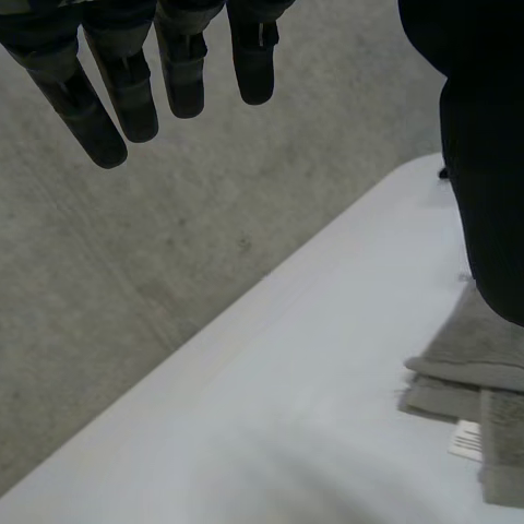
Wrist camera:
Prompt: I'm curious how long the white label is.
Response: around 0.026 m

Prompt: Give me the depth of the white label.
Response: around 0.291 m

